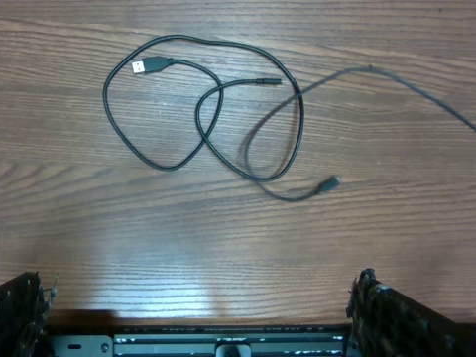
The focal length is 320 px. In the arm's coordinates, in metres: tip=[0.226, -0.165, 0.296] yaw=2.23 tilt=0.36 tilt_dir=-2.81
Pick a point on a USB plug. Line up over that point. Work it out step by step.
USB plug: at (152, 64)
Going straight down, the gripper lands at: (171, 179)
Error right in the picture ≈ -0.022 m
Error up in the picture ≈ 0.133 m
Picture right, in the arm's axes = (cos(yaw), sin(yaw)) = (cos(2.23), sin(2.23)) = (-0.612, 0.790)
Picture up, in the arm's axes = (-sin(yaw), cos(yaw)) = (-0.790, -0.612)
Move = error right · picture right + error up · picture up = -0.022 · (-0.612, 0.790) + 0.133 · (-0.790, -0.612) = (-0.092, -0.099) m
New position = tip + move = (0.226, -0.165) + (-0.092, -0.099) = (0.134, -0.264) m
Length of the move = √((-0.092)² + (-0.099)²) = 0.135 m
Lined up before moving (within 0.02 m)? 0.135 ≥ 0.02, so no
